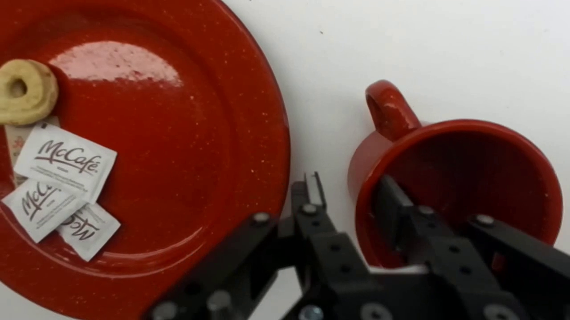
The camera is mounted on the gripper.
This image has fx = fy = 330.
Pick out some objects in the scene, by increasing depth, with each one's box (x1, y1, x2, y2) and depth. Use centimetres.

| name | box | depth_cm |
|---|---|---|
| beige ring cookie | [0, 60, 58, 125] | 22.1 |
| red plate | [0, 0, 290, 319] | 23.1 |
| white sugar packet | [14, 122, 117, 204] | 23.8 |
| white sugar packet | [4, 116, 60, 187] | 24.3 |
| white sugar packet | [2, 180, 86, 243] | 24.5 |
| white sugar packet | [57, 204, 120, 261] | 25.0 |

